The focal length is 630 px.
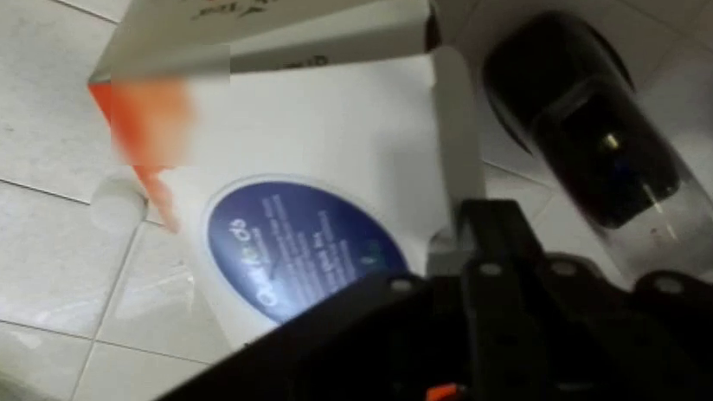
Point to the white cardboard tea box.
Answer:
(322, 130)

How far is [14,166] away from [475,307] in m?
0.300

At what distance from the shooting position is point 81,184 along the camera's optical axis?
34.3 centimetres

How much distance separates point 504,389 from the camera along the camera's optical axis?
0.086 metres

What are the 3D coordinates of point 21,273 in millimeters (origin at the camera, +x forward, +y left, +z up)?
(376, 195, -42)

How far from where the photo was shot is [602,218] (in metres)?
0.241

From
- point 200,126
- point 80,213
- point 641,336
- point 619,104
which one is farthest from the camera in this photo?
point 80,213

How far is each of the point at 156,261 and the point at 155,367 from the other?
0.100 meters

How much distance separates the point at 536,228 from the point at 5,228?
30.9 centimetres

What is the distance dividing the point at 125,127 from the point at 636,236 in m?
0.177

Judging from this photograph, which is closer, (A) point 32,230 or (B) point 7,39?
(B) point 7,39

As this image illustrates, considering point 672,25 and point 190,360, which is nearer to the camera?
point 672,25

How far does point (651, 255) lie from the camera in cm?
22.2

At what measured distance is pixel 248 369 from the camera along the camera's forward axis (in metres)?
0.098

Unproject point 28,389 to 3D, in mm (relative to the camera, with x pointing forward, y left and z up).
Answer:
(443, 224, -128)

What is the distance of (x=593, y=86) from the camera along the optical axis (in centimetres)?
24.7

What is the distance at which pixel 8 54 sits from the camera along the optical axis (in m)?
0.293

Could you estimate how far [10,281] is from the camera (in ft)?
1.244
